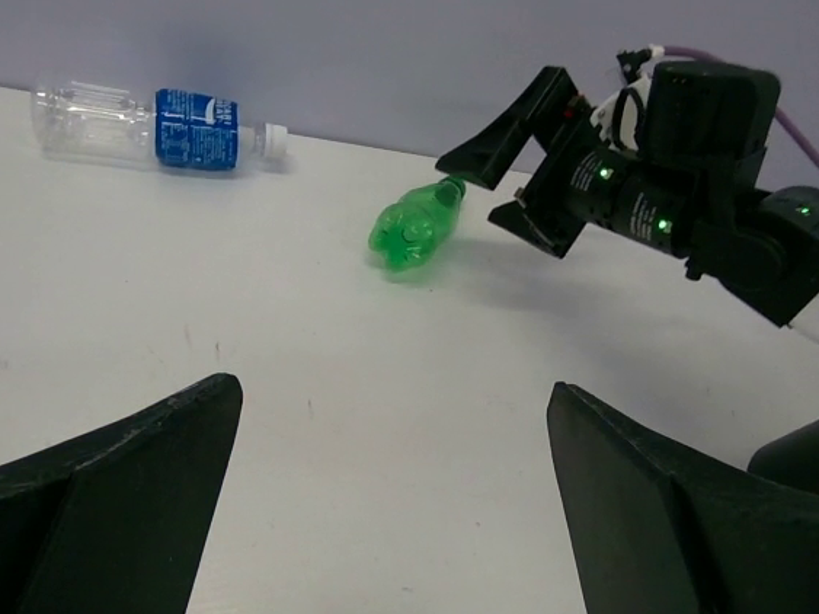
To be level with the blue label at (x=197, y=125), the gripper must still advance 36.8 centimetres.
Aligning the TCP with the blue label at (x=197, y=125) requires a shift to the left.
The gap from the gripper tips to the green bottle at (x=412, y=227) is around 37.7 centimetres.
